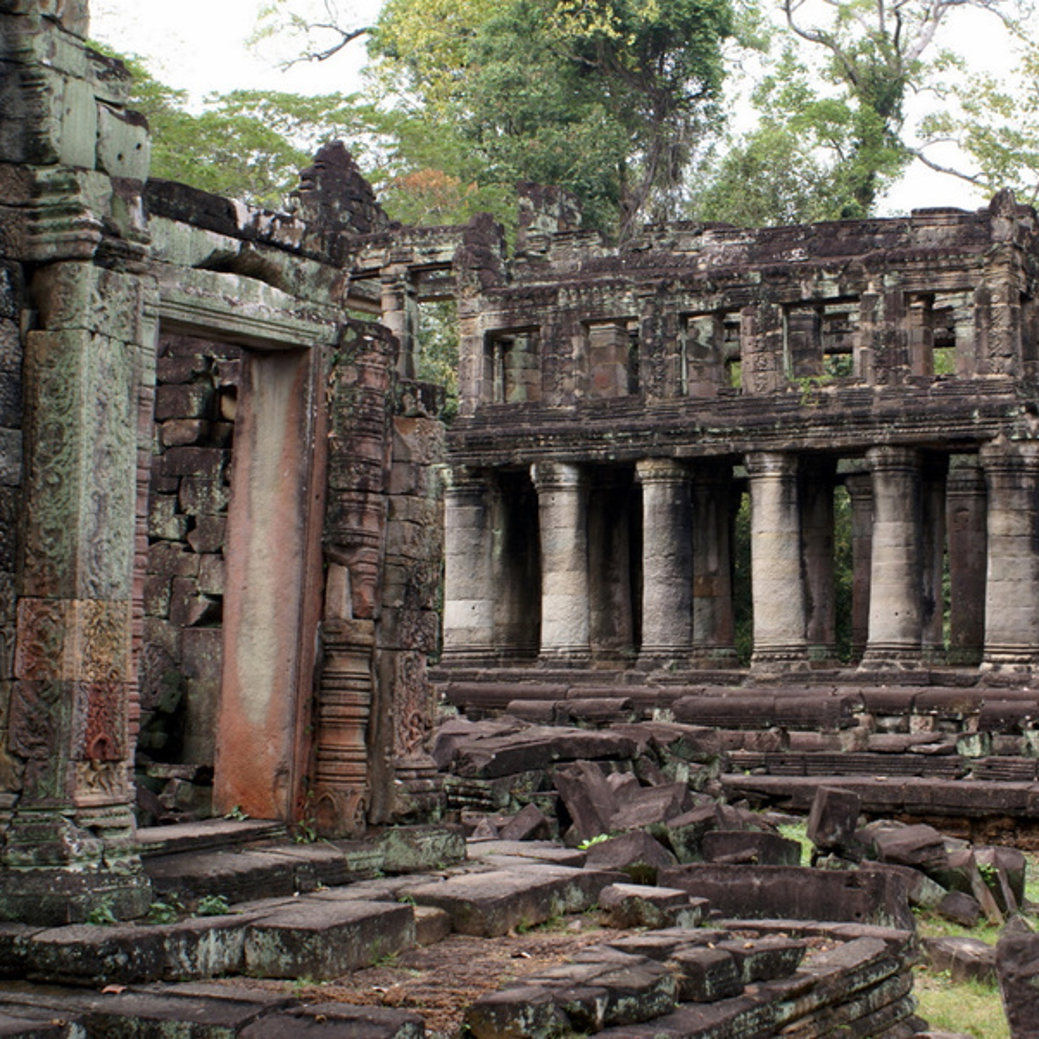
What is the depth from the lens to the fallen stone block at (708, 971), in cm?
743.4
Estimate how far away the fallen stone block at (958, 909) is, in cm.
1154.7
